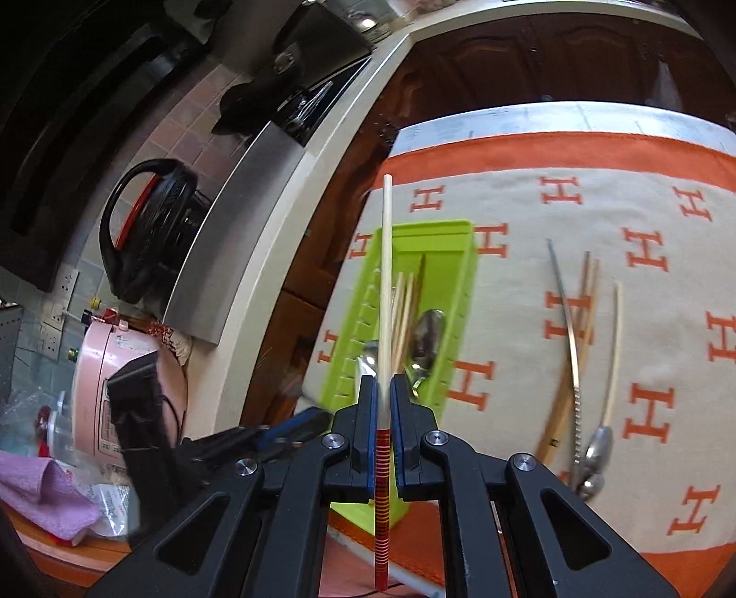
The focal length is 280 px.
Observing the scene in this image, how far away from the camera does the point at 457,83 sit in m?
0.65

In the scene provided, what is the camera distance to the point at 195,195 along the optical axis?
0.40 meters

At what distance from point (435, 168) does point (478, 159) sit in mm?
66

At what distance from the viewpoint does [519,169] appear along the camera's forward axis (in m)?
0.28

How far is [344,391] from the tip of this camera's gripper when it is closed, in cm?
17.5

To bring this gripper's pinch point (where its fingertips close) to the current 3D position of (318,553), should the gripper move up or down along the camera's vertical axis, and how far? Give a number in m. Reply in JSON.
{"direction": "down", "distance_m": 0.016}

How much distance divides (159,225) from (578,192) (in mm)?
594

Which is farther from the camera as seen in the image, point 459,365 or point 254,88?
point 254,88

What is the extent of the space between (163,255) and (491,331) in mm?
504

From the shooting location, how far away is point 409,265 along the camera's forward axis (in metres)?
0.33

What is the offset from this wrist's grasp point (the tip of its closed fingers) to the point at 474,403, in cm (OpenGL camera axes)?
(8.3, -4.2, -10.5)

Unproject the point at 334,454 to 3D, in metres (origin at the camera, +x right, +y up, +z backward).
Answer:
(-0.013, -0.040, -0.073)

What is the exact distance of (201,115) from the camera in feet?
2.00

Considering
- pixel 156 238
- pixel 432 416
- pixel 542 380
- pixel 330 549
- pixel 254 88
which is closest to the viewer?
pixel 432 416

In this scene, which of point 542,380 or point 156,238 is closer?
point 542,380

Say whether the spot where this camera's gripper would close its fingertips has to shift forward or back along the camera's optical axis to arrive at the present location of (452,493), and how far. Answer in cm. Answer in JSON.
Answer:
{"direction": "back", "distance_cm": 7.2}

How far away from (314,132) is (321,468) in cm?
55.7

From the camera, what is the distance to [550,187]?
0.25 meters

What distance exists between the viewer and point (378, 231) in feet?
1.03

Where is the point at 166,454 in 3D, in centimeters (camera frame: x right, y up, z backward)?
(-11.0, -7.1, -10.0)

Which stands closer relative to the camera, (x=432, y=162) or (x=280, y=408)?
(x=432, y=162)

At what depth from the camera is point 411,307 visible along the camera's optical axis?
0.29m

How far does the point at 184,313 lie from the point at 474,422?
1.189ft

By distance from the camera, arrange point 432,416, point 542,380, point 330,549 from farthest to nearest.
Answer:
point 330,549, point 542,380, point 432,416

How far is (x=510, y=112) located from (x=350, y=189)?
31.1cm

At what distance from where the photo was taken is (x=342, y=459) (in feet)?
0.25

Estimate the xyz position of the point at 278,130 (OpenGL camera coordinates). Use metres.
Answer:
(-0.169, 0.307, -0.372)
